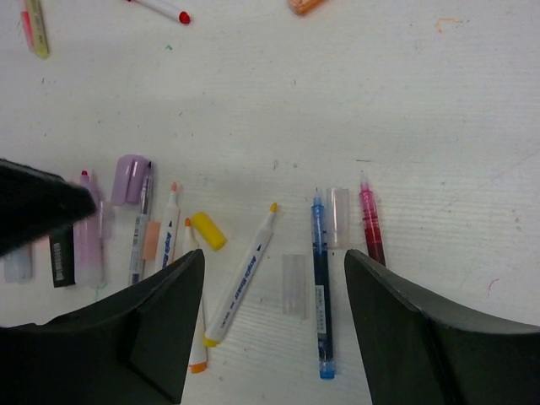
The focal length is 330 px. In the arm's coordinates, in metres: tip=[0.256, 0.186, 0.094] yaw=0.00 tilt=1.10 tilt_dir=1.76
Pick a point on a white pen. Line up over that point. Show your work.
White pen: pixel (214, 335)
Where the gripper would land: (314, 255)
Error right in the picture ~ -0.074 m
Error up in the picture ~ -0.055 m
Picture right, in the arm's axes = (cos(yaw), sin(yaw)) = (cos(0.00), sin(0.00)) = (1.000, 0.000)
Picture up, in the arm's axes = (-sin(yaw), cos(yaw)) = (0.000, 1.000)
Move = error right * picture right + error up * picture up = -0.074 * (1.000, 0.000) + (-0.055) * (0.000, 1.000) = (-0.074, -0.055) m
Target = tip + move = (0.256, 0.186) + (-0.074, -0.055) = (0.182, 0.131) m
Distance to move = sqrt((-0.074)**2 + (-0.055)**2) = 0.092 m
Lined up before moving (within 0.02 m)? 0.092 >= 0.02, so no
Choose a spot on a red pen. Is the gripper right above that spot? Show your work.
Red pen: pixel (374, 240)
Where the gripper would land: (314, 255)
Error right in the picture ~ 0.038 m
Error up in the picture ~ 0.009 m
Picture right, in the arm's axes = (cos(yaw), sin(yaw)) = (cos(0.00), sin(0.00)) = (1.000, 0.000)
Picture up, in the arm's axes = (-sin(yaw), cos(yaw)) = (0.000, 1.000)
Move = error right * picture right + error up * picture up = 0.038 * (1.000, 0.000) + 0.009 * (0.000, 1.000) = (0.038, 0.009) m
Target = tip + move = (0.256, 0.186) + (0.038, 0.009) = (0.294, 0.195) m
Distance to move = sqrt(0.038**2 + 0.009**2) = 0.039 m
Lined up (within 0.02 m)? 0.039 >= 0.02, so no
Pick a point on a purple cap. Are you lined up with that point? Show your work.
Purple cap: pixel (130, 168)
Where the gripper would land: (314, 255)
Error right in the picture ~ -0.149 m
Error up in the picture ~ 0.073 m
Picture right, in the arm's axes = (cos(yaw), sin(yaw)) = (cos(0.00), sin(0.00)) = (1.000, 0.000)
Picture up, in the arm's axes = (-sin(yaw), cos(yaw)) = (0.000, 1.000)
Move = error right * picture right + error up * picture up = -0.149 * (1.000, 0.000) + 0.073 * (0.000, 1.000) = (-0.149, 0.073) m
Target = tip + move = (0.256, 0.186) + (-0.149, 0.073) = (0.107, 0.259) m
Distance to move = sqrt((-0.149)**2 + 0.073**2) = 0.166 m
Lined up (within 0.02 m)? 0.166 >= 0.02, so no
